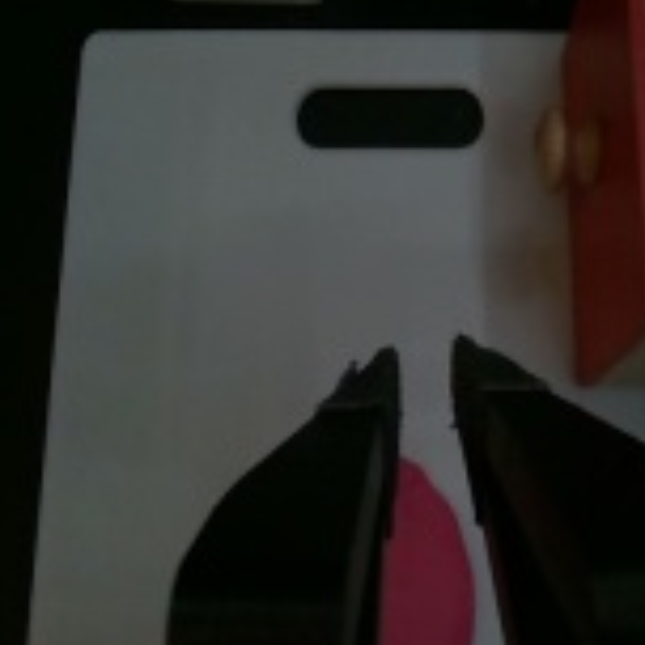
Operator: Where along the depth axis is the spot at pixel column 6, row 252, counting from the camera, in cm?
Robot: 29.2 centimetres
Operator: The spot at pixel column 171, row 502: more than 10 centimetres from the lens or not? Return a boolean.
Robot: true
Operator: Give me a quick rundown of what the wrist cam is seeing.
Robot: A dim view looking down at a pale board with rounded corners and a dark slot near the top. Two dark gripper fingers reach in from the bottom, with something flat and pink partly visible between them. A red boxy object with a round light-coloured knob sits at the right edge.
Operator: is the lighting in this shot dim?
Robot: Yes, it's quite dark.
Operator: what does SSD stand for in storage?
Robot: Solid-state drive
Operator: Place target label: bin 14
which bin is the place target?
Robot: The place target is bin 14.
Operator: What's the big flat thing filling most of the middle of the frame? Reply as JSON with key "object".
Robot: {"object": "white cutting board"}
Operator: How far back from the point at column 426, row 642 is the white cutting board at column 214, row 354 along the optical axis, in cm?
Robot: 3.9 centimetres
